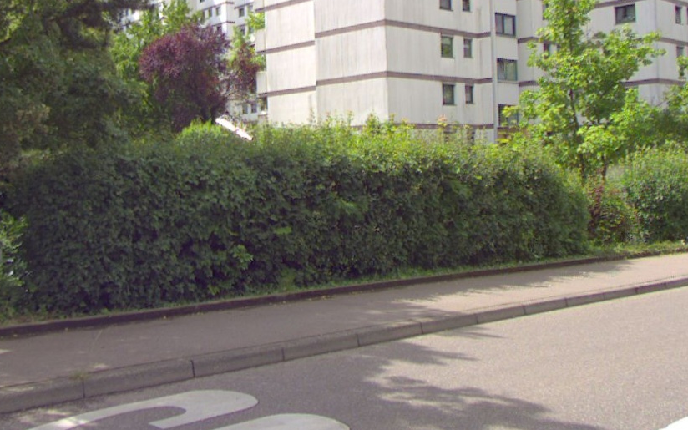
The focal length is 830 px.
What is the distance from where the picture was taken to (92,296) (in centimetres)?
815

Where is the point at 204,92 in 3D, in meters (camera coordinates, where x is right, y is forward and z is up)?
(-10.99, 64.04, 9.26)

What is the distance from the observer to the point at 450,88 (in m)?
51.5

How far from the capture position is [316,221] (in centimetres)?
1064

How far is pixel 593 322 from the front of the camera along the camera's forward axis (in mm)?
9557

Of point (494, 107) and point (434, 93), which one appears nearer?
point (434, 93)

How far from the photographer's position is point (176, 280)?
9000mm

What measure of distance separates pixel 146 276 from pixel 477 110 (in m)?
46.2

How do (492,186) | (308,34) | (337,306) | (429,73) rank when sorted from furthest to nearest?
(308,34), (429,73), (492,186), (337,306)

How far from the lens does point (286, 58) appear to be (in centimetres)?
5368

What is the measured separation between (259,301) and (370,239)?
244 cm

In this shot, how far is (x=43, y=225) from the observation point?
793 centimetres

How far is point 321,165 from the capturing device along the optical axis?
35.2 ft

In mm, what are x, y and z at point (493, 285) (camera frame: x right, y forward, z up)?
(1939, 11821, -913)

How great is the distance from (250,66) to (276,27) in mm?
8236

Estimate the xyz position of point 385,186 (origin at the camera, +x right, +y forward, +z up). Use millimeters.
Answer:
(533, 11762, 381)

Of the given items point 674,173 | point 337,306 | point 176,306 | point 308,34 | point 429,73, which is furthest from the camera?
point 308,34

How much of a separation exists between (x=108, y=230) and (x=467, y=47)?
157ft

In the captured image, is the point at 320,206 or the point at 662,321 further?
the point at 320,206

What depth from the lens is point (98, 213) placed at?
8036mm

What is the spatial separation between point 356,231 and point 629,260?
6.64m

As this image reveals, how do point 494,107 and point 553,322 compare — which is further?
point 494,107

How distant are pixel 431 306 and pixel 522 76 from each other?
49.5m
